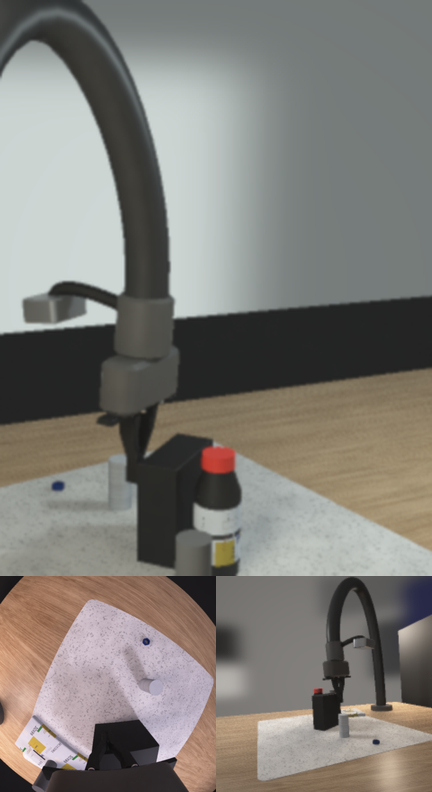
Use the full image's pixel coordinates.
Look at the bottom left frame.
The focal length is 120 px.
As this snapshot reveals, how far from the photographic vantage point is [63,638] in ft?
0.671

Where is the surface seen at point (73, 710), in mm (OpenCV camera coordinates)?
(-66, 51, 217)

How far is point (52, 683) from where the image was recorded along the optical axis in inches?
8.27

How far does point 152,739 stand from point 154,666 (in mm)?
137

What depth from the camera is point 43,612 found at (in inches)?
7.71

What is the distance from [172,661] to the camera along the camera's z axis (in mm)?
220

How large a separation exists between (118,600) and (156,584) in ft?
0.402

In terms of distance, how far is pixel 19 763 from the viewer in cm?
22.4

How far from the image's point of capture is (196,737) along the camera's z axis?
24.4cm

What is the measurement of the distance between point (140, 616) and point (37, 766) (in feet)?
1.488

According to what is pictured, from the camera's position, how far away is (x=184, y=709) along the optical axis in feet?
0.759

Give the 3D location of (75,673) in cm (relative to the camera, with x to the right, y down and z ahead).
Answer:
(-6.0, -1.9, 21.1)

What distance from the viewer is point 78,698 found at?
0.216m

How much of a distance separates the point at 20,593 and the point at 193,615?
1.517 feet
